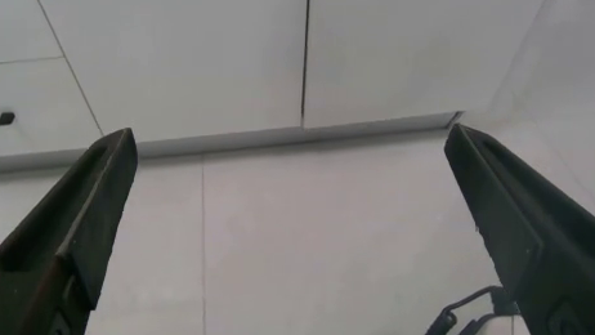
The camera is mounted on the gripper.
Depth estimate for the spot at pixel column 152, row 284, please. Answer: The spot at pixel column 152, row 284 sits about 75.2 cm away.
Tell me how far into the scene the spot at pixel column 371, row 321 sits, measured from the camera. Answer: 73.8 cm or so.
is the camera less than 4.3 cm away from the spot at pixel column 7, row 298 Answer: no
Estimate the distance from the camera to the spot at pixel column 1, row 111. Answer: 69.2 cm, roughly.
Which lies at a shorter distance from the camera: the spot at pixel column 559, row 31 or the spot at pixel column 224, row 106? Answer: The spot at pixel column 224, row 106 is closer.
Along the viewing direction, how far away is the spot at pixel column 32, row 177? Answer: That's 87.1 cm.
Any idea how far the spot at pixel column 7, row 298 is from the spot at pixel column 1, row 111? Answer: Roughly 79.3 cm in a straight line.
